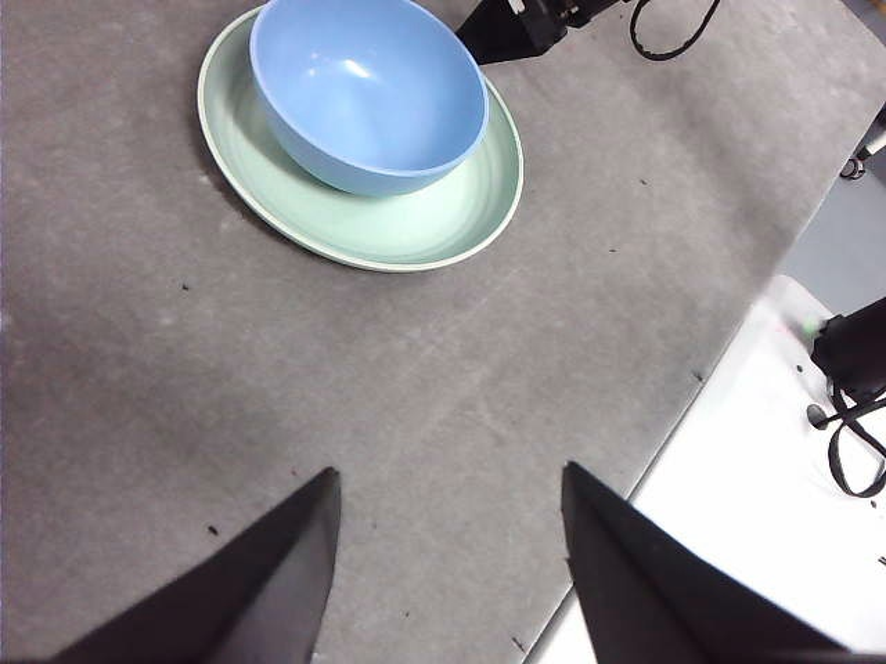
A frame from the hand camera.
> What is the depth value of the green plate at (429, 228)? [inches]
~16 inches.
> Determine the axial distance between the fingertips and the blue bowl at (374, 97). [inches]
~13 inches.
> Is the tool tip left of the blue bowl at (374, 97)? (yes/no)
No.
> The green plate at (429, 228) is to the right of the end effector, true? (yes/no)
No.
> Measure how far the blue bowl at (374, 97) sits above or below the gripper's centerline in the wrist view. [inches]
Up 3 inches.
